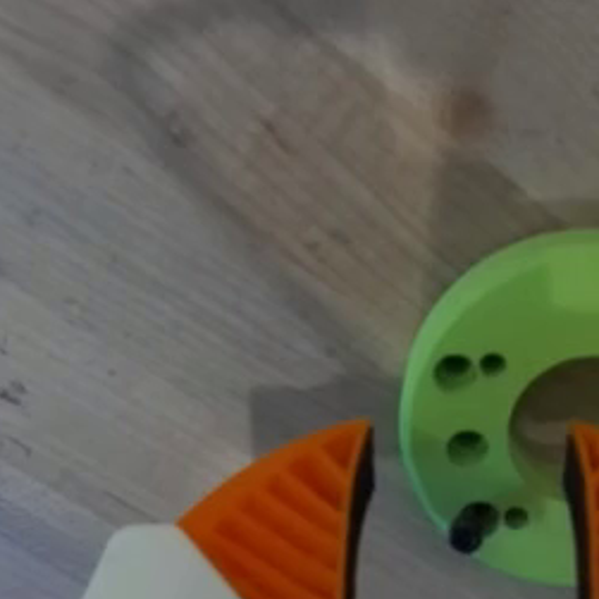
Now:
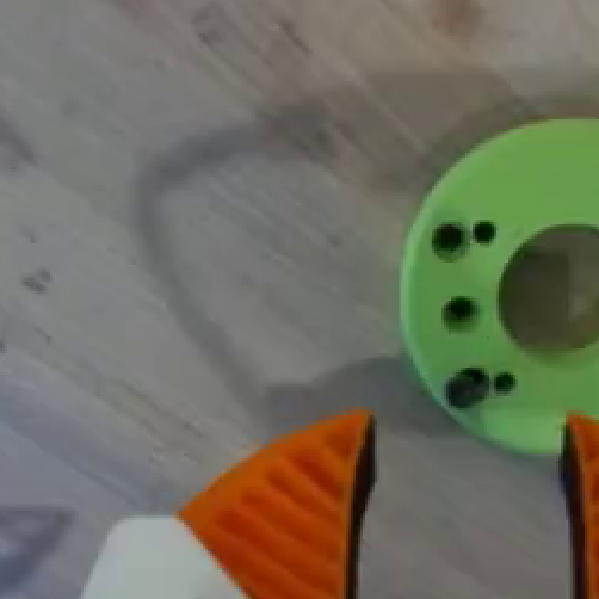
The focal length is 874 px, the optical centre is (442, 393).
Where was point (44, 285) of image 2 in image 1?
[18, 397]
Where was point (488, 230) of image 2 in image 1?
[496, 361]
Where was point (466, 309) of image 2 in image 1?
[474, 442]
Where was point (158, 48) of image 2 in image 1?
[126, 150]
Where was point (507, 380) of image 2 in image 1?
[518, 515]
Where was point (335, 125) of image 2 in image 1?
[326, 231]
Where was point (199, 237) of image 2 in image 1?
[181, 349]
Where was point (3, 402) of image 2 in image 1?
out of view
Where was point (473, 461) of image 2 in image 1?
[483, 575]
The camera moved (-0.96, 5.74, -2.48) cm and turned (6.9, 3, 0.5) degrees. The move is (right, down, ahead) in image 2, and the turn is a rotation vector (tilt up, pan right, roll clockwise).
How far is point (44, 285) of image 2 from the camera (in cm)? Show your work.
In image 1: (18, 397)
Lens distortion: small
Without the rotation = (18, 397) rotated by (-6.9, -3, -0.5) degrees = (-43, 508)
Shift in y = 508 - 285 = 223 px
Pixels from centre = 508 - 393 = 115 px
Depth = (focal length × move down - pixels from centre × move ahead) / shift = (874 × 5.74 - 115 × (-2.48)) / 223 = (5016.76 - (-285.2)) / 223 = 5301.96 / 223 = 23.8 cm
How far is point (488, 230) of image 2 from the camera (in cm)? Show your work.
In image 1: (496, 361)
Lens distortion: small
Without the rotation = (496, 361) rotated by (-6.9, -3, -0.5) degrees = (450, 466)
Shift in y = 466 - 230 = 236 px
Pixels from centre = 466 - 393 = 73 px
Depth = (focal length × move down - pixels from centre × move ahead) / shift = (874 × 5.74 - 73 × (-2.48)) / 236 = (5016.76 - (-181.04)) / 236 = 5197.8 / 236 = 22.0 cm
